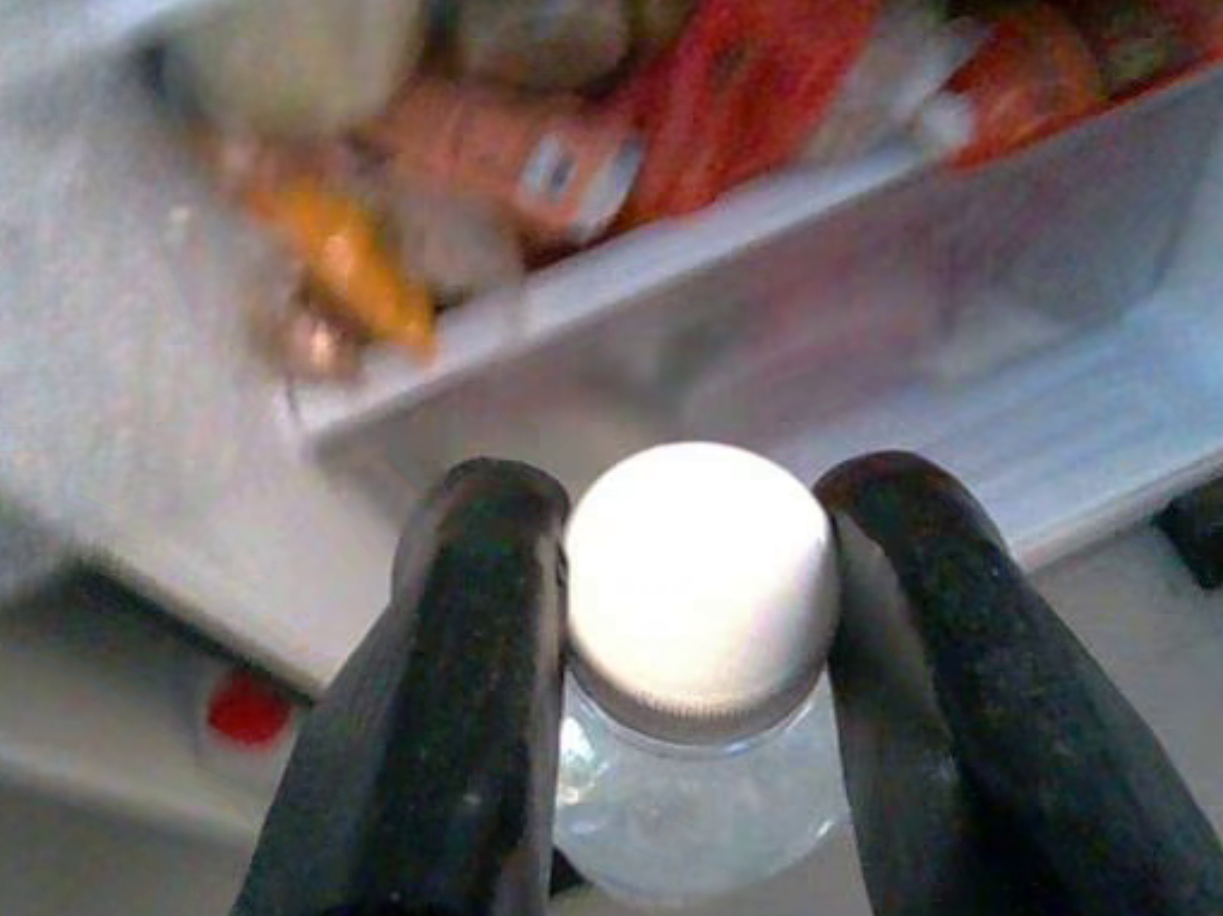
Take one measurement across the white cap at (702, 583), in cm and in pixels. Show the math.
Actual span: about 2.7 cm
Edge pixels: (702, 444), (702, 742)
Span in the image = 742 - 444 = 298 px
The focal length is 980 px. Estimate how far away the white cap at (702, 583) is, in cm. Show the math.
Depth = focal length * actual span / span in the image = 980 * 2.7 / 298 = 8.9 cm
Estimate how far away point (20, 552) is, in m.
0.27
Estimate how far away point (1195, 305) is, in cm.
64.8
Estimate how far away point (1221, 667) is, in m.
0.65
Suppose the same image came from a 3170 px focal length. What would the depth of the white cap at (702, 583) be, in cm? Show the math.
Depth = focal length * actual span / span in the image = 3170 * 2.7 / 298 = 28.7 cm
